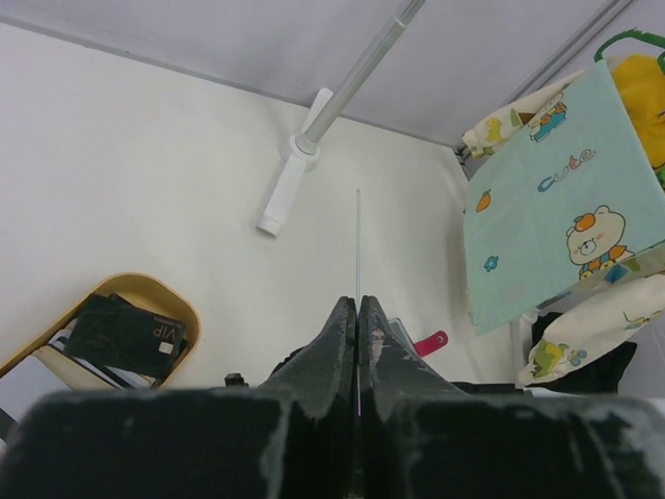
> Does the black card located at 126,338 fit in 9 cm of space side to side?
yes
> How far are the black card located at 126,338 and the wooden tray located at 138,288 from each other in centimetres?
5.4 cm
